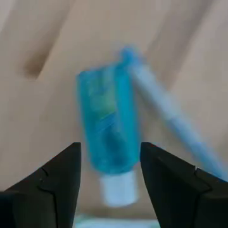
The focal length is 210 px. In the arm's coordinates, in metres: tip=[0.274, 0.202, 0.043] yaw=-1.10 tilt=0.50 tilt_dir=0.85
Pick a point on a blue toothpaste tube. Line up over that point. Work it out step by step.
Blue toothpaste tube: at (106, 123)
Going straight down, the gripper lands at: (116, 147)
Offset right in the image ≈ -0.007 m
Offset up in the image ≈ 0.016 m
Image right, in the arm's axes = (cos(yaw), sin(yaw)) = (cos(-1.10), sin(-1.10)) = (0.454, -0.891)
Image up, in the arm's axes = (-sin(yaw), cos(yaw)) = (0.891, 0.454)
Move = offset right * image right + offset up * image up = -0.007 * (0.454, -0.891) + 0.016 * (0.891, 0.454) = (0.011, 0.014) m
Goal = tip + move = (0.274, 0.202) + (0.011, 0.014) = (0.285, 0.216) m
Distance to move = sqrt(0.011^2 + 0.014^2) = 0.018 m
Lined up before the move (within 0.02 m)? 0.018 < 0.02, so yes
